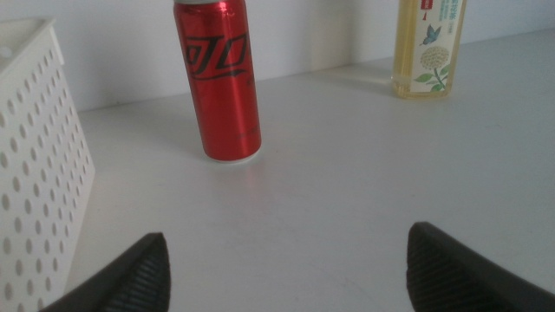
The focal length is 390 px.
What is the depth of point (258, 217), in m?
0.304
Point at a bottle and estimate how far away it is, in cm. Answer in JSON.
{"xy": [430, 18], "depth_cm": 39.2}
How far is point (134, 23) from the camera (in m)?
0.460
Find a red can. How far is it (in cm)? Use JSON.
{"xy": [212, 25], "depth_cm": 28.3}
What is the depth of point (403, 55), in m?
0.428
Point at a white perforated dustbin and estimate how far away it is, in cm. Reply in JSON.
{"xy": [47, 169], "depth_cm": 26.0}
